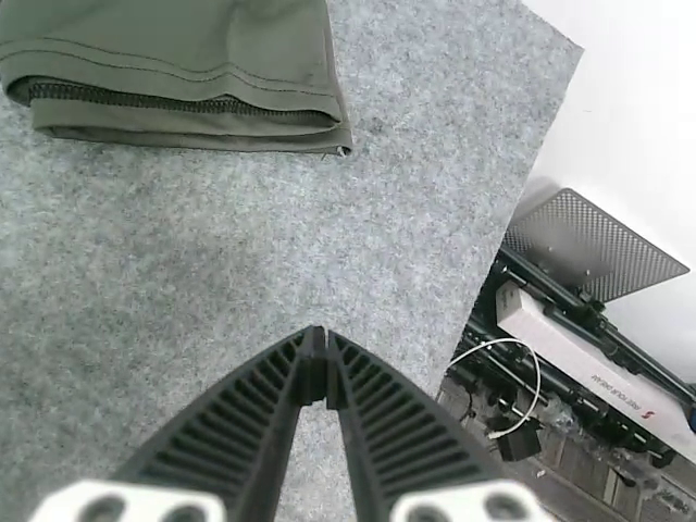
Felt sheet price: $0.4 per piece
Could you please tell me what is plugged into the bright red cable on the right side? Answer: The cable is white, not red.
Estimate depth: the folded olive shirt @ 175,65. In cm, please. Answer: 22.2
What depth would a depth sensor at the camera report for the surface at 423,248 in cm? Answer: 25.9
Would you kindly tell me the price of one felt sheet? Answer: One felt sheet costs $0.4.
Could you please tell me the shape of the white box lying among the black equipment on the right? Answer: It is a long, narrow rectangular box.
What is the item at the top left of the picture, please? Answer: A folded piece of olive-green fabric
